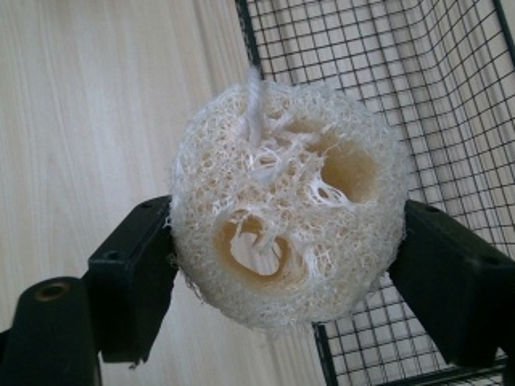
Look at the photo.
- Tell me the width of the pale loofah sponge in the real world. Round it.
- ~0.05 m
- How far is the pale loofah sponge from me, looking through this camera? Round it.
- ~0.07 m
